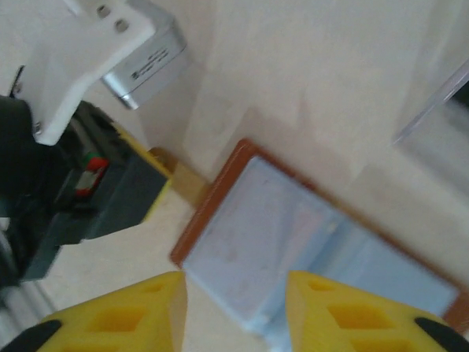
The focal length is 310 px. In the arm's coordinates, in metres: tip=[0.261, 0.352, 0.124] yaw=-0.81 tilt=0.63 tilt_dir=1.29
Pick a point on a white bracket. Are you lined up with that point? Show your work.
White bracket: pixel (93, 35)
Where the gripper would land, going straight down: (293, 240)
Offset right in the image ≈ -0.062 m
Offset up in the image ≈ 0.094 m
Image right, in the arm's axes = (cos(yaw), sin(yaw)) = (cos(-0.81), sin(-0.81)) = (0.689, -0.724)
Image up, in the arm's axes = (-sin(yaw), cos(yaw)) = (0.724, 0.689)
Move = offset right × image right + offset up × image up = -0.062 × (0.689, -0.724) + 0.094 × (0.724, 0.689) = (0.025, 0.110) m
Goal = tip + move = (0.261, 0.352) + (0.025, 0.110) = (0.286, 0.462) m
Length of the move = √(0.025² + 0.110²) = 0.113 m
Lined up (within 0.02 m)? 0.113 ≥ 0.02, so no
